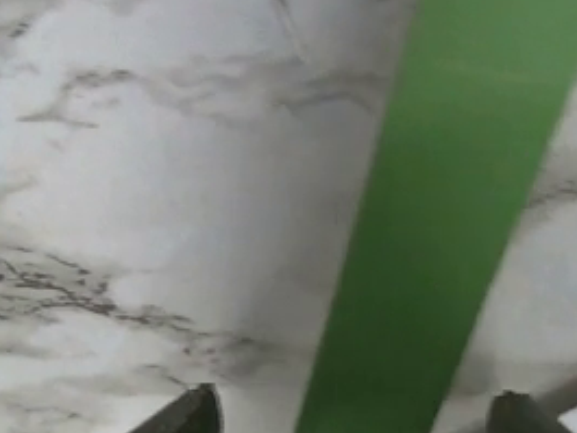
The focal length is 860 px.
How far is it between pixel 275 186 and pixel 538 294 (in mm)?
48

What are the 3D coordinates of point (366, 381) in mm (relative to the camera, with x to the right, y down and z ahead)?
(12, 25, 125)

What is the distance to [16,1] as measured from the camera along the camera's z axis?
12.9 centimetres

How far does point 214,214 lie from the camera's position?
0.467ft

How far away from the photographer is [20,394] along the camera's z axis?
0.169m

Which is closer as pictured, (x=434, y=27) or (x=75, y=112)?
(x=434, y=27)

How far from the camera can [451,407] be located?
0.156 metres

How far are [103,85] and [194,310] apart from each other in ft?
0.138

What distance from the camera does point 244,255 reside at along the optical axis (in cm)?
14.6

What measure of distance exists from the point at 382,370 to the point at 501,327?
0.032 metres

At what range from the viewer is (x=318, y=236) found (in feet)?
0.465

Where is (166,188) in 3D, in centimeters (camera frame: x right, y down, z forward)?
(-1.9, -0.4, 14.1)

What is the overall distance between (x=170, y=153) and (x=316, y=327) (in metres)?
0.040

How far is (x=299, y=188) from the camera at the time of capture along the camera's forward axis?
138 mm

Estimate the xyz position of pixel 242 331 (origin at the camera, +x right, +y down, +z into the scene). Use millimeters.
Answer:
(-8, 21, 154)

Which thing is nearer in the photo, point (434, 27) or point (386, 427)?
point (434, 27)

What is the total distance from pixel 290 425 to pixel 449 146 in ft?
0.257

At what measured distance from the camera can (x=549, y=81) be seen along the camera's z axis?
0.101 metres

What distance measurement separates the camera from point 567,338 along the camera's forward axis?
144mm

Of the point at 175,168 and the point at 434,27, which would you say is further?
the point at 175,168

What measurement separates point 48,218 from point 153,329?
2.7 centimetres
